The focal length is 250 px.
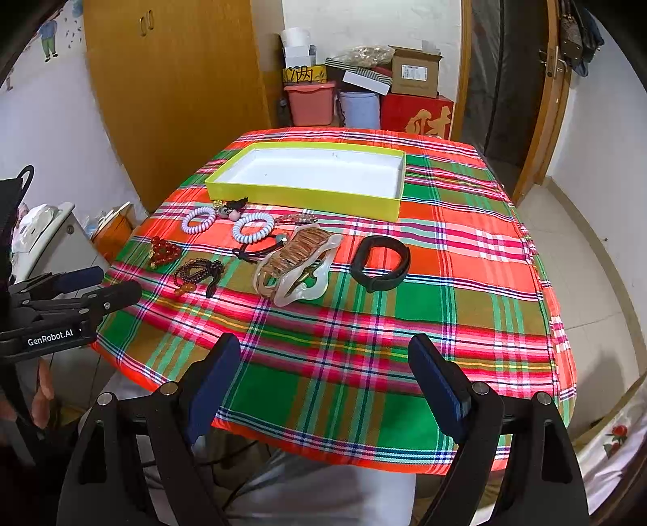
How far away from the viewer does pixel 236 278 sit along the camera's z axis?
0.247 metres

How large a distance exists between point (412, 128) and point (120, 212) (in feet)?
4.669

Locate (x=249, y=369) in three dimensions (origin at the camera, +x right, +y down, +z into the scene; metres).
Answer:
(-0.058, 0.078, 0.183)

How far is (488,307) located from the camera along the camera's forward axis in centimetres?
20.1

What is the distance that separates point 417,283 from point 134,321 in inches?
11.99

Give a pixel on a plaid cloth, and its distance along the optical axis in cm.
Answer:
(465,259), 24.1 cm

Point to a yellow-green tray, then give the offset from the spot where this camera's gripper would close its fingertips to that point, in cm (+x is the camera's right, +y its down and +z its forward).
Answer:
(303, 192), offset (-2.3, -13.2, 16.0)

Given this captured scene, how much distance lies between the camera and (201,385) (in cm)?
7.4

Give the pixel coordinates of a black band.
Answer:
[380, 283]

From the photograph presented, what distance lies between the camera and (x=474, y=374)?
165 millimetres

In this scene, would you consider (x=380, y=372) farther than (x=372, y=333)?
No

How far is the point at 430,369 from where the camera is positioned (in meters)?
0.087

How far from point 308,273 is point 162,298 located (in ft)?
0.567

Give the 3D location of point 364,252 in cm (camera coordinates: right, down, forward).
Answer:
(4.3, -2.0, 24.9)

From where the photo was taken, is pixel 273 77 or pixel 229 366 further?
pixel 273 77

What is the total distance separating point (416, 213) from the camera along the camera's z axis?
291 millimetres

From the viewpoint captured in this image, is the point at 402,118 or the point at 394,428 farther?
the point at 402,118

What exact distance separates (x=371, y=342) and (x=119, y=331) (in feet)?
0.892

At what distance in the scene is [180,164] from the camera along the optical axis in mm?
907

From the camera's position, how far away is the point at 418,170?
36.9cm
